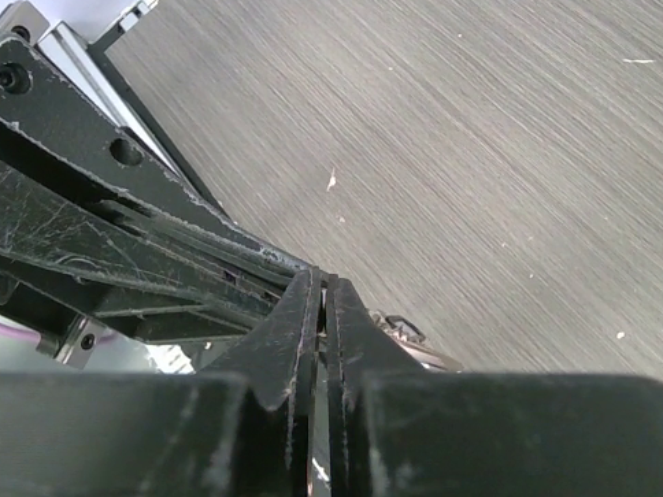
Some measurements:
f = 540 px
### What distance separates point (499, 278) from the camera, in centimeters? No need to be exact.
45 cm

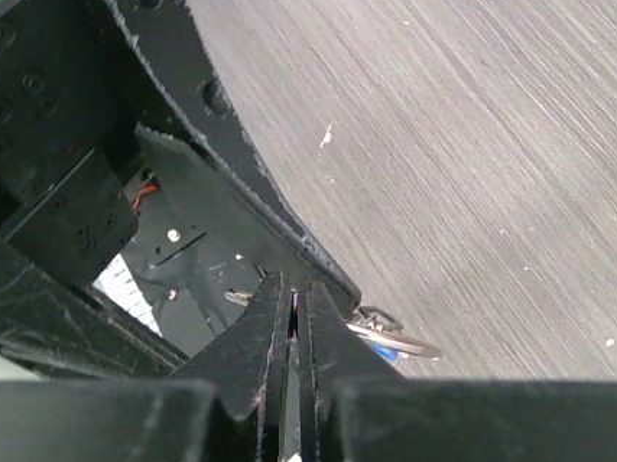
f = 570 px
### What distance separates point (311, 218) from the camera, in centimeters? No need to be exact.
49 cm

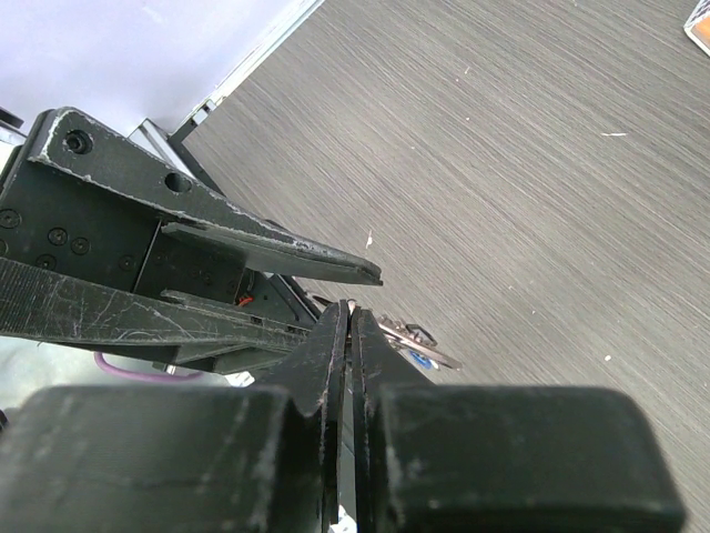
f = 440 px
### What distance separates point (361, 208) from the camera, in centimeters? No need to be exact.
53 cm

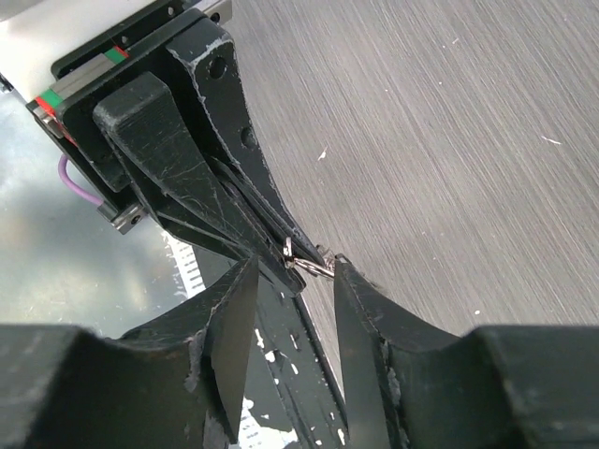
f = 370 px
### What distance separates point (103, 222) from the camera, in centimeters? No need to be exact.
52 cm

